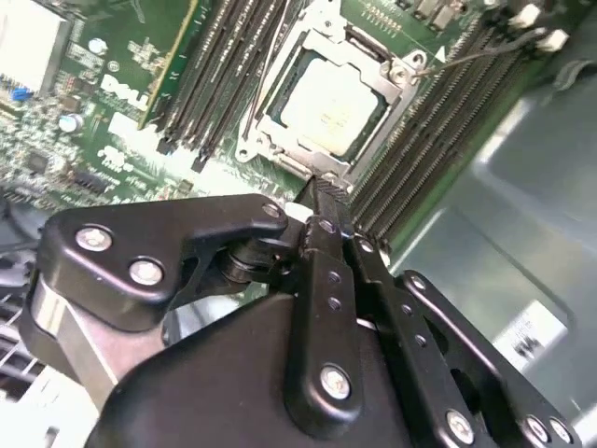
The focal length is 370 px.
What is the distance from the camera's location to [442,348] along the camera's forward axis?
10.9 cm

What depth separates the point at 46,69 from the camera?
0.631 feet

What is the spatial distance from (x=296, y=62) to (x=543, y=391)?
0.182 m

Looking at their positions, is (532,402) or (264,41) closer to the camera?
(532,402)

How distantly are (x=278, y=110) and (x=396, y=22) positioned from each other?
0.078 m

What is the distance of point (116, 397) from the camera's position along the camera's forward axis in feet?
0.181

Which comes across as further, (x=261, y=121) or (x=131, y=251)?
(x=261, y=121)

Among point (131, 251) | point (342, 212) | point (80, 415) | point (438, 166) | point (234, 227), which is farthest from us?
point (438, 166)

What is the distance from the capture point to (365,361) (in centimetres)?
8.4

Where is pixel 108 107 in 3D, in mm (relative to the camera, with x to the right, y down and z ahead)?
(-107, -64, 208)

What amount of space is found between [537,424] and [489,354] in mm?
21

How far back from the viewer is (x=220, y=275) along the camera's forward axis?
11.2 cm

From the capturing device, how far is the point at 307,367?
65mm

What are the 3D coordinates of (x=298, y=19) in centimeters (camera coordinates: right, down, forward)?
(0.0, -10.5, 19.1)

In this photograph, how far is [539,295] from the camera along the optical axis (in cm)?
14.5

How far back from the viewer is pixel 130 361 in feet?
0.216

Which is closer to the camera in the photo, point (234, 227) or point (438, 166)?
point (234, 227)

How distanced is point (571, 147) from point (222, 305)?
237 mm

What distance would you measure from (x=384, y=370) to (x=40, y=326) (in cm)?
7.5

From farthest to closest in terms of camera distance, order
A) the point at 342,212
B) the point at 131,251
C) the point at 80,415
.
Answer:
1. the point at 80,415
2. the point at 342,212
3. the point at 131,251

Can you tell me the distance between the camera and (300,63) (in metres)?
0.197

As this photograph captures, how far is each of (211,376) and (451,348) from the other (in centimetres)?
7.5

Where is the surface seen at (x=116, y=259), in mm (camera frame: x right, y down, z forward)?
(-35, 7, 70)
